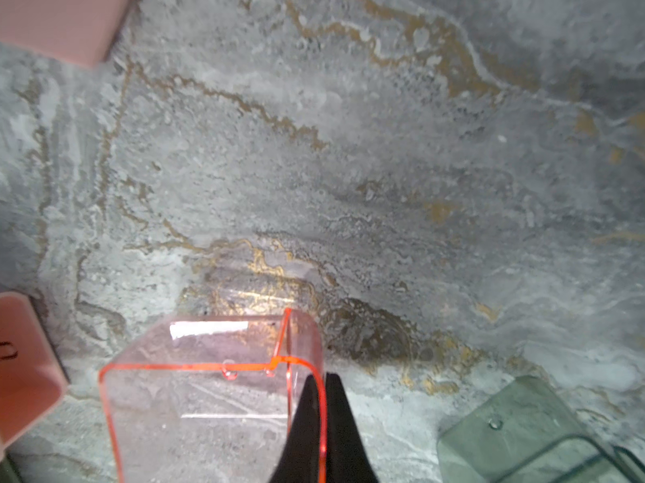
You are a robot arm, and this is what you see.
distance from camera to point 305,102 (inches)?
3.6 inches
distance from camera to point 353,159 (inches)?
3.6 inches
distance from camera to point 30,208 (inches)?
4.6 inches
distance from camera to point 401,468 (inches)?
4.8 inches
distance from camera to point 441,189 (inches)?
3.6 inches
